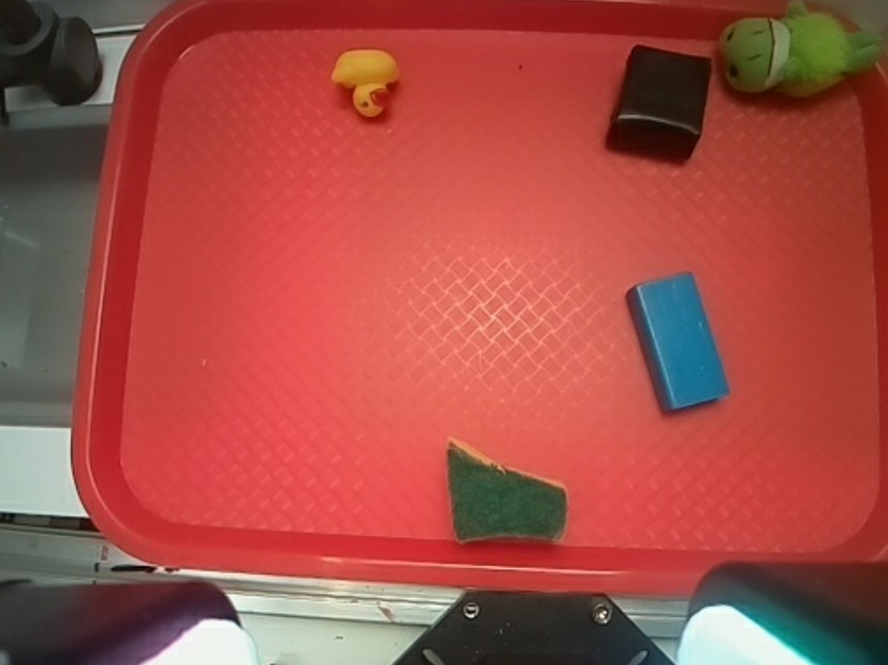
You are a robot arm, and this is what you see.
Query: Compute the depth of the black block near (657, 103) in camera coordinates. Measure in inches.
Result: Estimated at 11 inches.
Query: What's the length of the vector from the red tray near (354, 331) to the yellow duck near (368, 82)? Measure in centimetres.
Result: Approximately 13 centimetres.
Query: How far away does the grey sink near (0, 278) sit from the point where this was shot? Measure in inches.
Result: 12 inches or so.
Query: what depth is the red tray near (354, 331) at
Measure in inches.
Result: Its depth is about 12 inches.
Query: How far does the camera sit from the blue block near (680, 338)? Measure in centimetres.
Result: Roughly 28 centimetres from the viewpoint.
